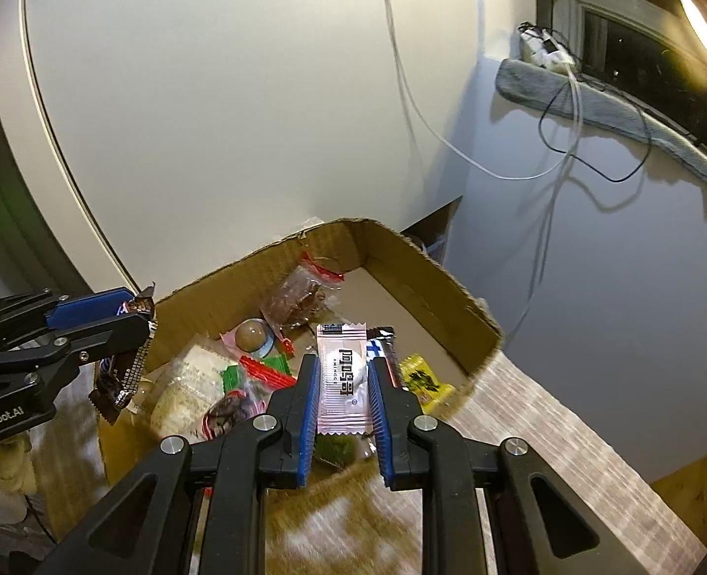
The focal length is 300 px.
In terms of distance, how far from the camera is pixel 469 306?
18.8cm

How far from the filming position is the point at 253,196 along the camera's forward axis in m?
0.312

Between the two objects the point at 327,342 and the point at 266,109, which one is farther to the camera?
the point at 266,109

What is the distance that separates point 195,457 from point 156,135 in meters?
0.263

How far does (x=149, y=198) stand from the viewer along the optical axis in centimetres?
22.9

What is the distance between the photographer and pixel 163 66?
16.5 centimetres

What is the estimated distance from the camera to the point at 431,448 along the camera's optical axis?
70mm

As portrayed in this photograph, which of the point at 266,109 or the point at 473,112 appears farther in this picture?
the point at 473,112

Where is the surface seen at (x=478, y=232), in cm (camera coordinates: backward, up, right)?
(-64.7, 12.7, 28.8)

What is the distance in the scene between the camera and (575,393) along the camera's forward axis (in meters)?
0.579

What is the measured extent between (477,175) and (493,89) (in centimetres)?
19.3

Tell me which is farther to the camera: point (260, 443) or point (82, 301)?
point (82, 301)

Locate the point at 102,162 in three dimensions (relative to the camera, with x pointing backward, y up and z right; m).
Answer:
(-0.177, 0.109, -0.215)

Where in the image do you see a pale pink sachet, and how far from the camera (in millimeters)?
(342,379), 121 millimeters

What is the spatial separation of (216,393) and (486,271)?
0.663 meters

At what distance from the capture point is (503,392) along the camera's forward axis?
0.668ft

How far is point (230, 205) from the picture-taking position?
0.299 meters

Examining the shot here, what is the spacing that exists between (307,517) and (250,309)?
0.175 m
